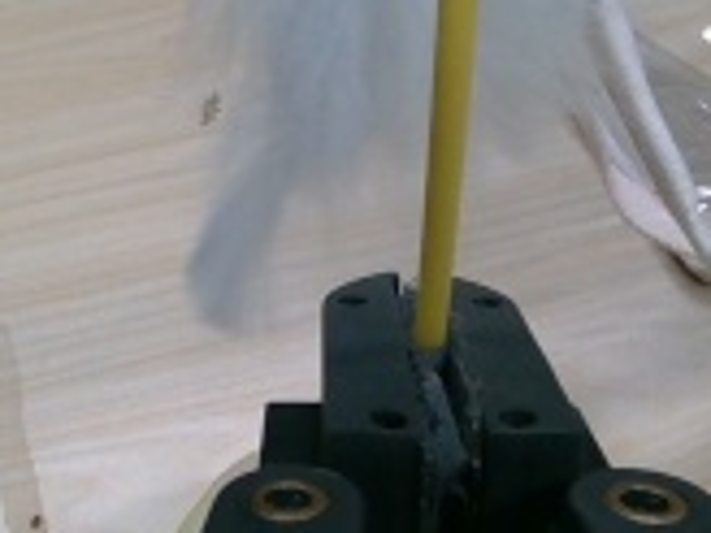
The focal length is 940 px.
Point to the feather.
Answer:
(322, 28)

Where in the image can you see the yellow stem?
(453,49)

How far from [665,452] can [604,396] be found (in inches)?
0.86

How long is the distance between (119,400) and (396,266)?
9.1cm

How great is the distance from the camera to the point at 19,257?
11.27 inches

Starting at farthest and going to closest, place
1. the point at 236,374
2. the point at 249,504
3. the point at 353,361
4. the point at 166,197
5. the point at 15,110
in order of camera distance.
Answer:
the point at 15,110
the point at 166,197
the point at 236,374
the point at 353,361
the point at 249,504

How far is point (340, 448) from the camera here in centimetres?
8.3

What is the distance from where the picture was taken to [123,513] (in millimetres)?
238

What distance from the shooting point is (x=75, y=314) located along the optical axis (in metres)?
0.275

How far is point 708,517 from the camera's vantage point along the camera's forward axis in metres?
0.072

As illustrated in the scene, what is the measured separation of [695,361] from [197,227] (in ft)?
0.505

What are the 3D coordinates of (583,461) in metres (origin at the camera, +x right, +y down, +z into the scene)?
(0.020, 0.017, 0.082)

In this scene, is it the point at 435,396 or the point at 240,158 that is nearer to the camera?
the point at 435,396

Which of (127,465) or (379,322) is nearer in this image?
(379,322)

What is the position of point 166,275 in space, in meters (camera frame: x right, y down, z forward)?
(-0.057, 0.003, 0.284)

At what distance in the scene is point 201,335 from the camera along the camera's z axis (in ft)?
0.889

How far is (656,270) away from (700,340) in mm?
26

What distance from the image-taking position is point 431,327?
0.345 feet

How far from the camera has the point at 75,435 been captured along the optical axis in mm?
251
